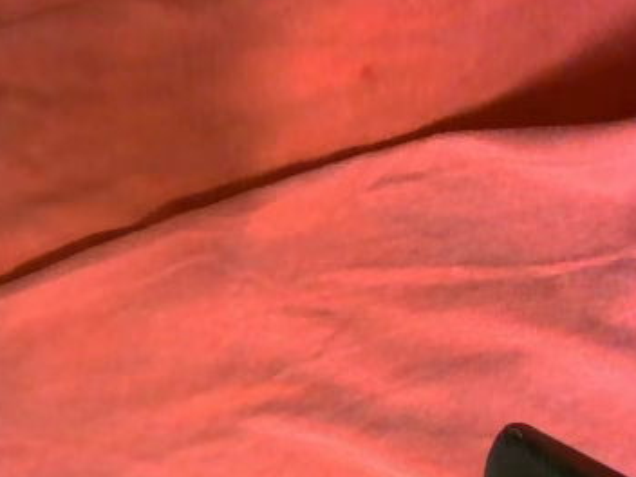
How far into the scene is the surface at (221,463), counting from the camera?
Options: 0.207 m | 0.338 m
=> 0.207 m
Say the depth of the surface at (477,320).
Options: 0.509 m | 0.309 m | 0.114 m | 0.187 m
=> 0.187 m
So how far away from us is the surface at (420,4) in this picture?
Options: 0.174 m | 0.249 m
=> 0.174 m
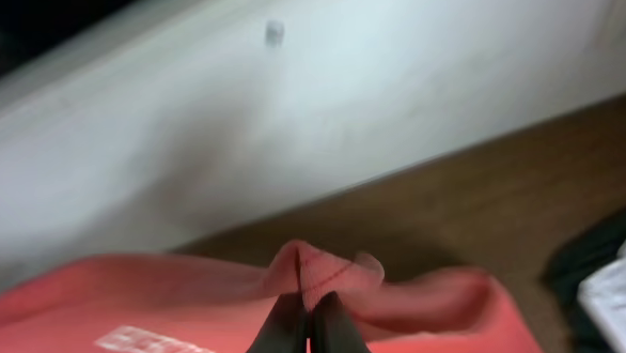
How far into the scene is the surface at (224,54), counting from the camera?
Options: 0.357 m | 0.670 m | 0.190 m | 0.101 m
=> 0.357 m
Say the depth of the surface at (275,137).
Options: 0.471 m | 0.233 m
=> 0.471 m
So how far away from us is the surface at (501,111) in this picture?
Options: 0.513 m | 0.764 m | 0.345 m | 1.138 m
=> 0.513 m
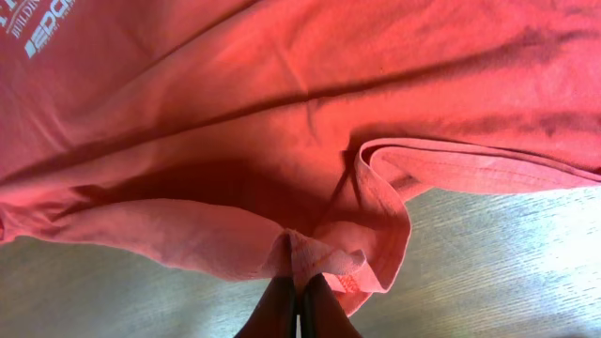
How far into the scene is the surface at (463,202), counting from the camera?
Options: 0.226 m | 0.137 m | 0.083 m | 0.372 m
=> 0.226 m
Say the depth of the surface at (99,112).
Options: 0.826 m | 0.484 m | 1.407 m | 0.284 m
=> 0.284 m
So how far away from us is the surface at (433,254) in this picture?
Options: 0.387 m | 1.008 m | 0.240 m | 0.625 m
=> 0.240 m
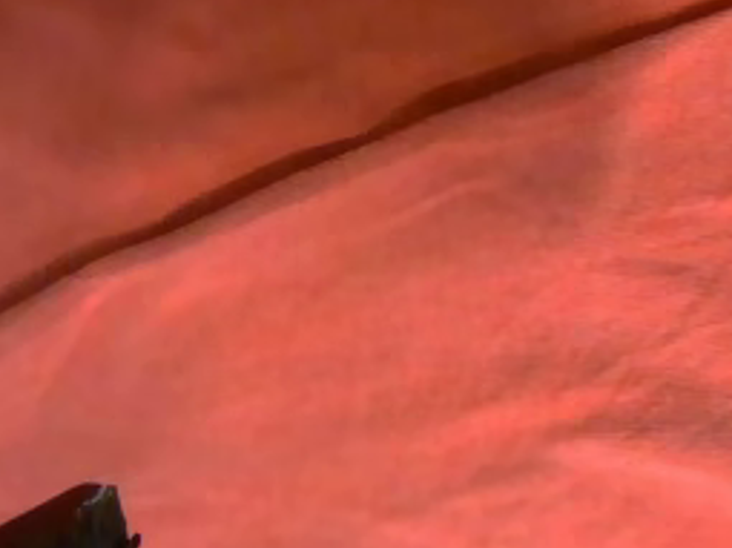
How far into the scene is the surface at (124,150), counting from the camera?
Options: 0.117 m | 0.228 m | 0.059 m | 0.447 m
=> 0.228 m
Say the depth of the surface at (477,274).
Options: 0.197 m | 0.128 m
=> 0.197 m
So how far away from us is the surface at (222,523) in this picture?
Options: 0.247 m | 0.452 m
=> 0.247 m
